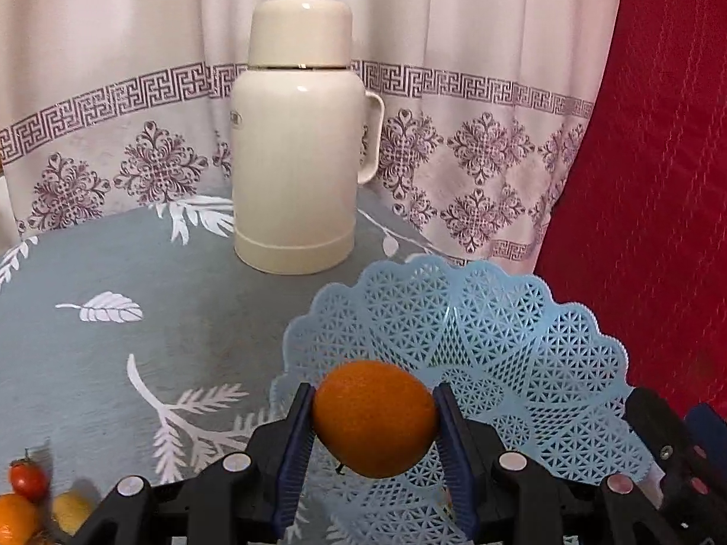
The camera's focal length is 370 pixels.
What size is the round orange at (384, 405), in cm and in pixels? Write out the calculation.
Real size ≈ 3.4 cm
Opposite edges: (334, 457), (414, 376)
Apparent size = sqrt((414 - 334)^2 + (457 - 376)^2) = 114 px
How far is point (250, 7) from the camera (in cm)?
36.7
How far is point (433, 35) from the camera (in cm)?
51.3
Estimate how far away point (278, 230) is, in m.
0.308
